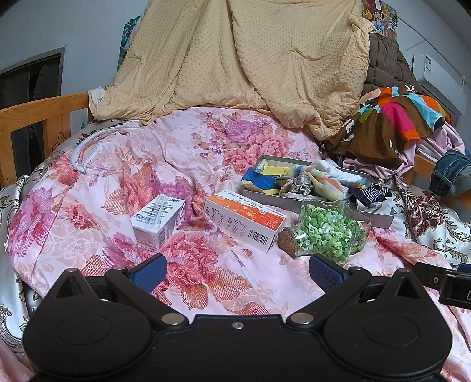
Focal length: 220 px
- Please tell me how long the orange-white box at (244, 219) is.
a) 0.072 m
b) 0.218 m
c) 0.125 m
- c
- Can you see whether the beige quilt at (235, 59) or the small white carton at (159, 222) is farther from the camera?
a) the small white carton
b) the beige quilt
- b
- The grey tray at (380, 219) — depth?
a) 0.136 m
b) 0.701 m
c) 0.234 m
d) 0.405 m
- d
